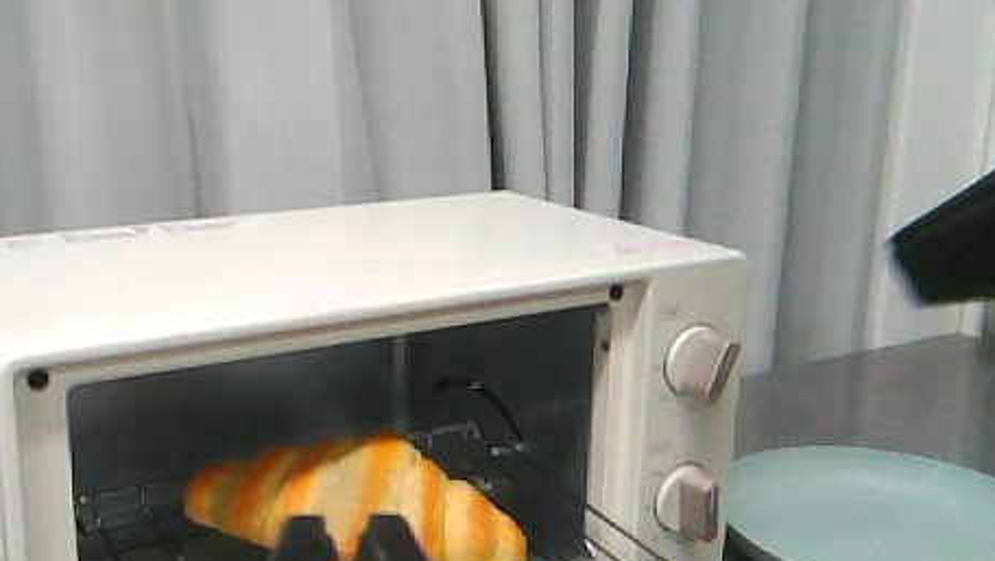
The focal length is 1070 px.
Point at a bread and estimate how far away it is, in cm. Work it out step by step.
Location: (341, 481)
Edge pixels: (186, 493), (496, 507)
Size in the image = √((496 - 186)² + (507 - 493)²) = 310 px
True size ≈ 14.5 cm
Distance = focal length · true size / size in the image = 1070 · 14.5 / 310 = 50.0 cm
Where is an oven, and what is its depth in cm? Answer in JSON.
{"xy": [546, 345], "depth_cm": 58.7}
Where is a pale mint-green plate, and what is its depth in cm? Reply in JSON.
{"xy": [884, 535], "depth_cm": 65.2}
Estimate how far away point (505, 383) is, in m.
0.619
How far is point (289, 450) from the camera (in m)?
0.500
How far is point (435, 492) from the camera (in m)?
0.471
